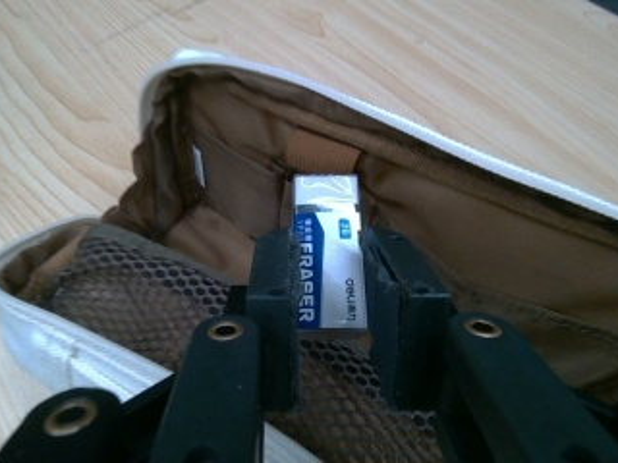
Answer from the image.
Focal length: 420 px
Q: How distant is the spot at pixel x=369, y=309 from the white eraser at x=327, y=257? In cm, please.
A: Around 2.0 cm, point to point.
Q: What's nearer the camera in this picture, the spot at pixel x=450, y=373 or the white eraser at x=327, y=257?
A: The spot at pixel x=450, y=373 is closer to the camera.
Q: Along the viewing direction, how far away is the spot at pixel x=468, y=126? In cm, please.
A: 26.7 cm or so.
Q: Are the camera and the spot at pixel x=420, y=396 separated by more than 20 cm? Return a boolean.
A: False
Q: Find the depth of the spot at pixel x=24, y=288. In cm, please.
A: Roughly 14.0 cm.
